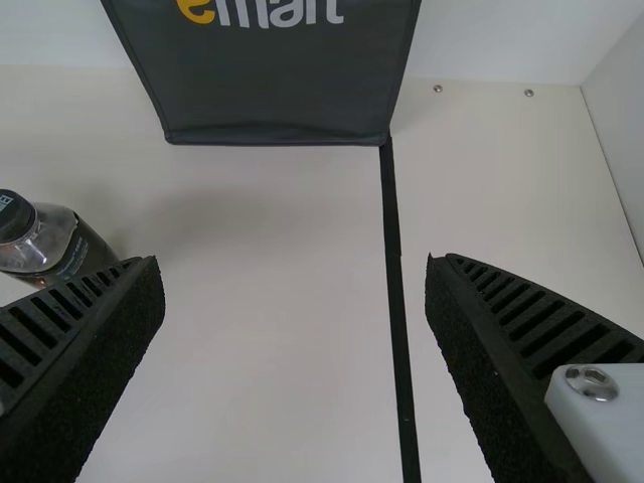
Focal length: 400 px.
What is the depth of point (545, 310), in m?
0.083
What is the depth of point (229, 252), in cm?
46.3
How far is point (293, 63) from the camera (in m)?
0.407
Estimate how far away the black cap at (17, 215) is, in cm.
30.7
